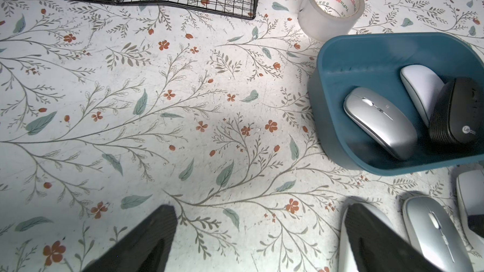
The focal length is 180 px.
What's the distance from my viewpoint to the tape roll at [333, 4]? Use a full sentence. By my estimate, the tape roll at [333, 4] is 33.4 cm from the camera.
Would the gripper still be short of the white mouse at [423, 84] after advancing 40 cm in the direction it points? No.
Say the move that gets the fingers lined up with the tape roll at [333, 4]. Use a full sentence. Lining the jaws up with the tape roll at [333, 4] requires a translation of 13.8 cm right and 10.0 cm up.
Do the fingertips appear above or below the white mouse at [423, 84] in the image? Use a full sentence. The fingertips appear below the white mouse at [423, 84] in the image.
